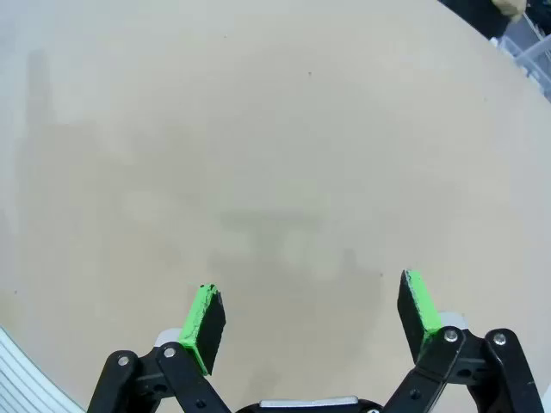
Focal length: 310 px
The camera is separated from pixel 294,197 by 25.9 centimeters.
The real-world distance between pixel 64,348 and pixel 294,197 is approximately 26.2 centimeters.
Seen from the camera, pixel 399,107 lies at a depth of 27.4 centimeters.
